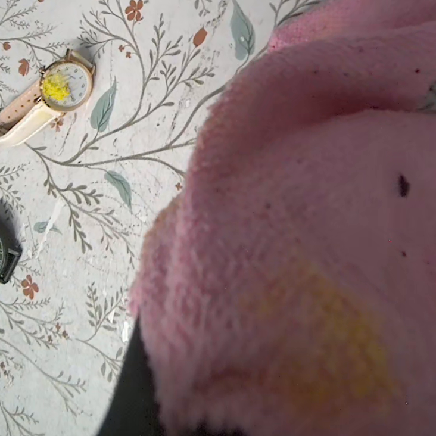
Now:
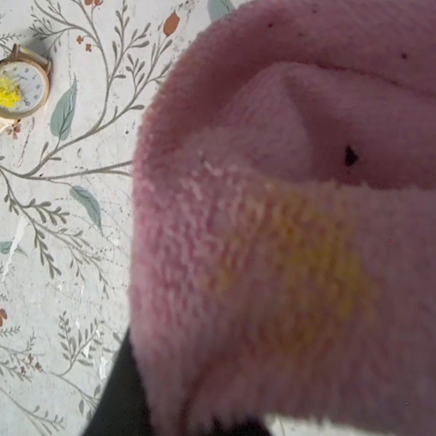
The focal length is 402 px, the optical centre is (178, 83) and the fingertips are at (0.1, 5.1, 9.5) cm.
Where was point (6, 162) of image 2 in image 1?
[47, 152]
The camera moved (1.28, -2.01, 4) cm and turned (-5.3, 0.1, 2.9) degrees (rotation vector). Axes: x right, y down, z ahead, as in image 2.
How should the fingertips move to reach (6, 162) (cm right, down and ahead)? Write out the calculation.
Match in image 1: (47, 152)
Lens distortion: small
Without the rotation = (47, 152) rotated by (5.3, -0.1, -2.9) degrees = (51, 121)
Shift in x = 51 - 6 = 45 px
Pixels from centre = 51 - 178 = -127 px
Depth = (focal length * move right - pixels from centre * move ahead) / shift = (402 * 1.28 - (-127) * 4) / 45 = (514.56 - (-508)) / 45 = 1022.56 / 45 = 22.7 cm
Right of the camera ~ -9.7 cm
Down from the camera ~ 4.2 cm
From the fingertips = (right, down, depth) - fingertips = (-9.7, 4.2, 22.7) - (0.1, 5.1, 9.5) = (-9.8, -0.9, 13.2) cm
Between the fingers? no
